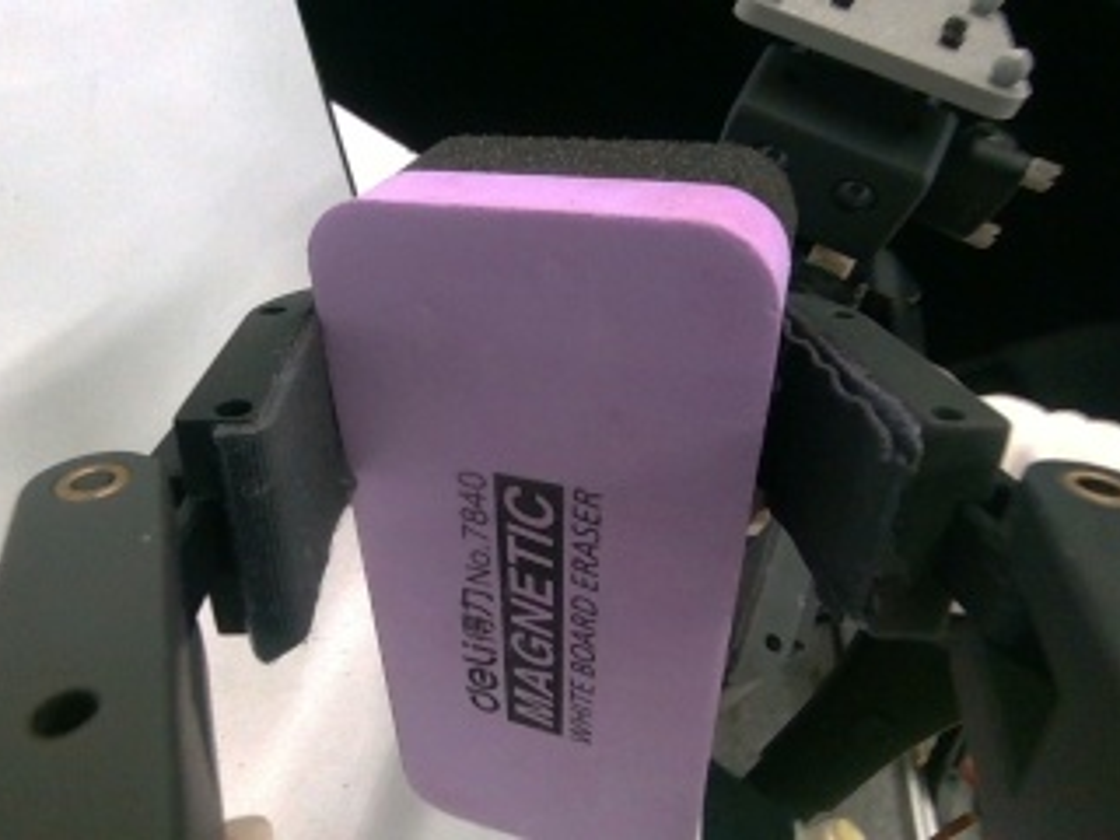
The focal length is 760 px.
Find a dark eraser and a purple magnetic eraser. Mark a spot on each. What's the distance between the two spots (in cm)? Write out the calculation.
Dark eraser: at (719, 166), depth: about 9.3 cm
Purple magnetic eraser: at (547, 306), depth: about 8.5 cm
Offset across the image: about 2.8 cm
Depth offset = 9.3 - 8.5 = 0.8 cm
Distance = sqrt(offset across the image^2 + depth offset^2) = sqrt(2.8^2 + 0.8^2) = 2.9 cm
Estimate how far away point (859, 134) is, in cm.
16.2
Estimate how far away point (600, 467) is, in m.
0.091
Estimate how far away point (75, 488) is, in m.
0.076
